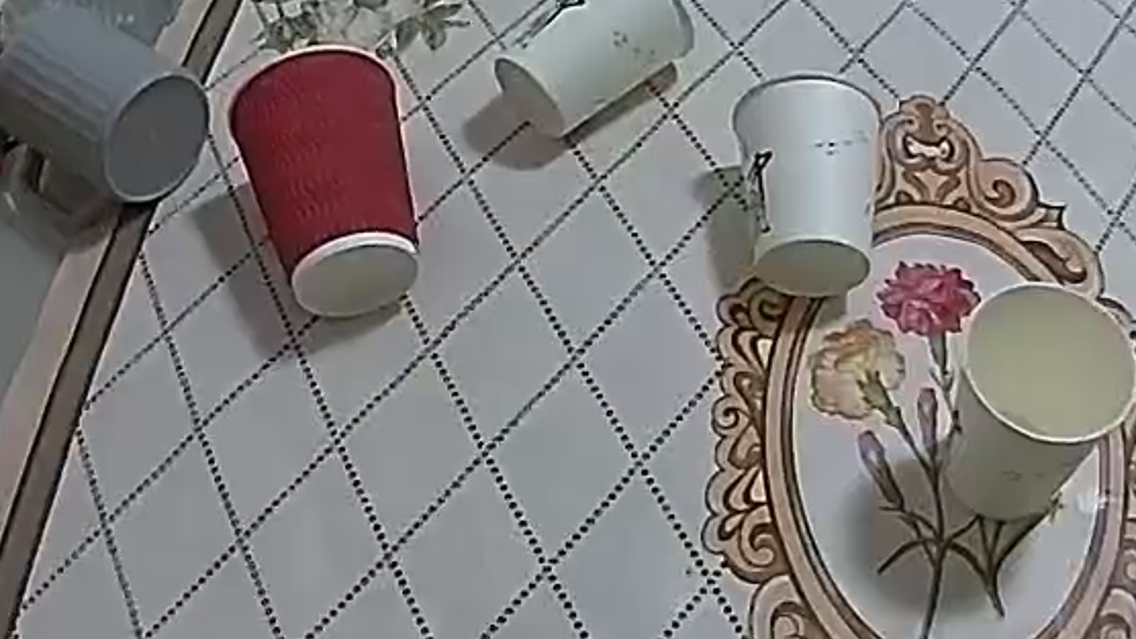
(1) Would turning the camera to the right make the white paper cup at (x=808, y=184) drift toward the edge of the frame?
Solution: No
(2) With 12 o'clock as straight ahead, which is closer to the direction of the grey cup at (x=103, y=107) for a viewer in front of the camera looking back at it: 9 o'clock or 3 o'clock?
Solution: 3 o'clock
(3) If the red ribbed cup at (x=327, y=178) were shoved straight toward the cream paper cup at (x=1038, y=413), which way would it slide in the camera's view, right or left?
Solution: Right
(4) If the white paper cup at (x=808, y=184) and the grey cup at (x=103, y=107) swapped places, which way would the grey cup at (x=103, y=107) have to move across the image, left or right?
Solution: Right
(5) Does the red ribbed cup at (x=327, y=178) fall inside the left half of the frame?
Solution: Yes
